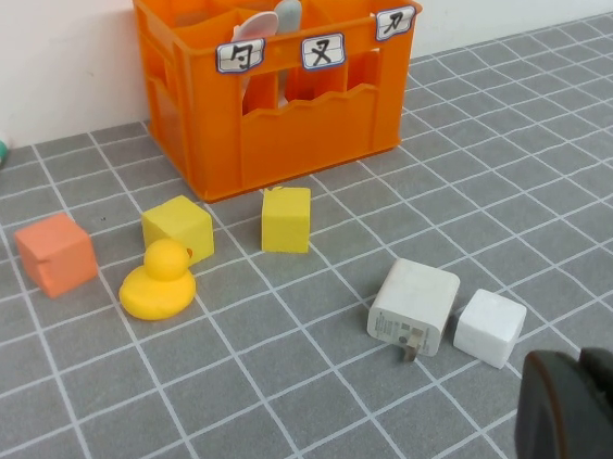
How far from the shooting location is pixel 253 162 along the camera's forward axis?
539 mm

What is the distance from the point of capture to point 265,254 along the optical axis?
495 mm

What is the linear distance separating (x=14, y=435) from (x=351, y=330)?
20.9 centimetres

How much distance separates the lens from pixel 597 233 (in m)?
0.513

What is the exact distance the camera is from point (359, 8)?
57.2cm

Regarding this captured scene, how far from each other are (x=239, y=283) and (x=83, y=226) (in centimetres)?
14.5

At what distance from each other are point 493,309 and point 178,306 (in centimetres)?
20.5

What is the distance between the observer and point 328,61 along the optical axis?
19.91 inches

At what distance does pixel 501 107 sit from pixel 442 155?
11.8 cm

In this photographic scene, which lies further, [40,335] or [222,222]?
[222,222]

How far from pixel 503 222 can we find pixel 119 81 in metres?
0.374

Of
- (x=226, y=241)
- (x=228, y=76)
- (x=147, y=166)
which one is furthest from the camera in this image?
(x=147, y=166)

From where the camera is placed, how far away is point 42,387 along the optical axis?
403 mm

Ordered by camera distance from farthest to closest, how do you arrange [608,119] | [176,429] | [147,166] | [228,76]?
1. [608,119]
2. [147,166]
3. [228,76]
4. [176,429]

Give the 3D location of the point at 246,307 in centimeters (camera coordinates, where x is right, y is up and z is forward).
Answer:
(-4.2, -5.4, 45.3)

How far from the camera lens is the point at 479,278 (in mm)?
472

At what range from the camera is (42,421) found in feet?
1.263

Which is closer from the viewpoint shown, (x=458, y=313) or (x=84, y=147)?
(x=458, y=313)

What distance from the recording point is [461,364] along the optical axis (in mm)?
409

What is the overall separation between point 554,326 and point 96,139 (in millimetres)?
436

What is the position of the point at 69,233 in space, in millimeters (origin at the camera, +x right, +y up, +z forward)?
(-163, -3, 456)

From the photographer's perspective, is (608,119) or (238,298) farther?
(608,119)

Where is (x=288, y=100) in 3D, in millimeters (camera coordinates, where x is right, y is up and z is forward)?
(-15, 106, 539)
